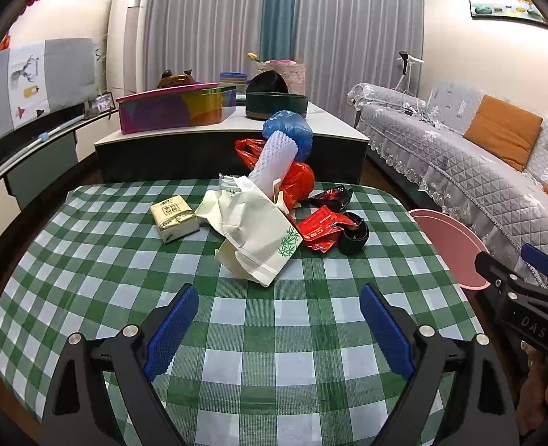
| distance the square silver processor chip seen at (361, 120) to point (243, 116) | Not in view. |
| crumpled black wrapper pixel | (332, 197) |
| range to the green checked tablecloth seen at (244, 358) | 16 cm. |
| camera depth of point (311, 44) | 163 cm. |
